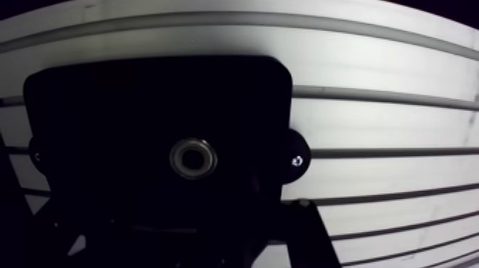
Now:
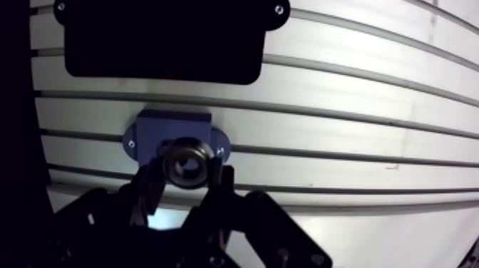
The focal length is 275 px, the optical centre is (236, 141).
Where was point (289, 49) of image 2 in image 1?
[308, 192]
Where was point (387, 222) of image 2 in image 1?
out of view
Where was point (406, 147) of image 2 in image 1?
[423, 240]
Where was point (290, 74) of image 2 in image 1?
hidden
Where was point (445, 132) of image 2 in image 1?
[465, 215]
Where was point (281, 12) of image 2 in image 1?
[299, 164]
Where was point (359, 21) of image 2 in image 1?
[390, 147]
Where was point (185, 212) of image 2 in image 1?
out of view
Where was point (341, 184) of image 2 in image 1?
out of view
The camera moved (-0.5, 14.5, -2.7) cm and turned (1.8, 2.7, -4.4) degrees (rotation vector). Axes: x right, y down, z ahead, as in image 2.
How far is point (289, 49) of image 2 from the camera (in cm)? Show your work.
Match in image 1: (308, 192)
Lens distortion: too large to triangulate
Depth ≈ 25.5 cm
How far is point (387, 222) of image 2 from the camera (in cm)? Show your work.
Match in image 1: out of view, so can't triangulate
Depth ≈ 34.5 cm
